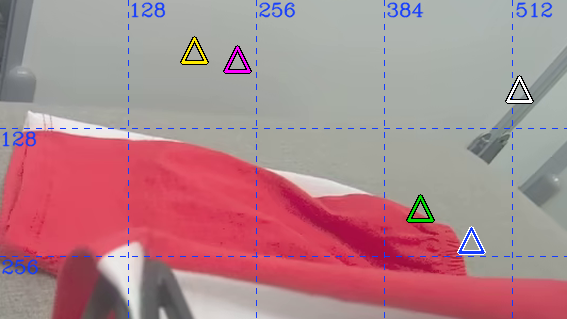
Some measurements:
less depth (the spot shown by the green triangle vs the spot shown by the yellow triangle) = spot shown by the green triangle
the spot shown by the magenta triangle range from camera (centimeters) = 80.2
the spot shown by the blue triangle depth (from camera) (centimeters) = 49.2
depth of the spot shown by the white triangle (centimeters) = 118.2
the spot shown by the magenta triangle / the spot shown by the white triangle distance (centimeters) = 63.7
